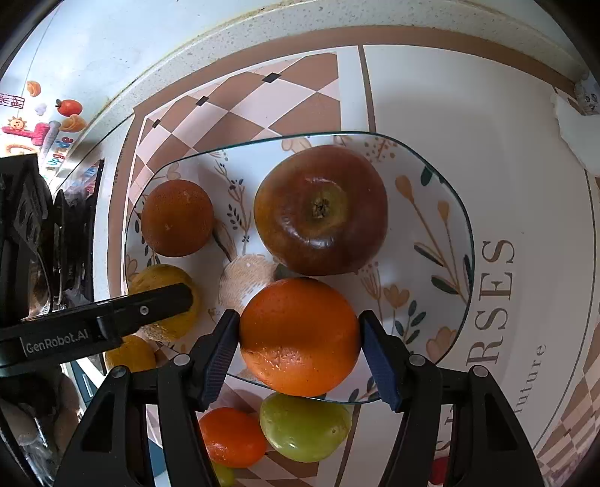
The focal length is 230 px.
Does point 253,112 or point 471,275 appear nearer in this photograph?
point 471,275

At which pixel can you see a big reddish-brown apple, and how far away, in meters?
(320, 209), 0.086 meters

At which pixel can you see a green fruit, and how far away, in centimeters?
[305,427], 10.5 centimeters

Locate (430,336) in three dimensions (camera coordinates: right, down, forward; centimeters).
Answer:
(7.2, 4.5, 10.6)

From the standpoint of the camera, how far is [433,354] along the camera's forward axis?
0.100 meters

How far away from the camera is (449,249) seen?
0.104 metres

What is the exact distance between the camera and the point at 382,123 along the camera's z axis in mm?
134

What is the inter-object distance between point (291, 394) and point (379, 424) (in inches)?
3.70

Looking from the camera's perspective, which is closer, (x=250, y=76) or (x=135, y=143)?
(x=250, y=76)

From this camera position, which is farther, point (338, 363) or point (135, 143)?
point (135, 143)

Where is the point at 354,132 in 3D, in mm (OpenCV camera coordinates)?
(31, -69, 114)

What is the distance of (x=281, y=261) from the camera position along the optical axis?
0.345ft

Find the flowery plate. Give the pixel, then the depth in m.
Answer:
(431,187), 0.103 m

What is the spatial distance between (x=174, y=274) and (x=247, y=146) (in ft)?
0.336

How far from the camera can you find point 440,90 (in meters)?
0.117

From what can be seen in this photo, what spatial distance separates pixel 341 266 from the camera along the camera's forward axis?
0.317 feet

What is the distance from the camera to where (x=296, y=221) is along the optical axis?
3.52 inches

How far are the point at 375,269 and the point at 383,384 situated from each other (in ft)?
0.235

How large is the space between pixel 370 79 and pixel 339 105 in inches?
1.50

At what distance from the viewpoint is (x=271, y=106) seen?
162 millimetres

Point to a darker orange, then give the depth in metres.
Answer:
(176, 217), 0.126 metres
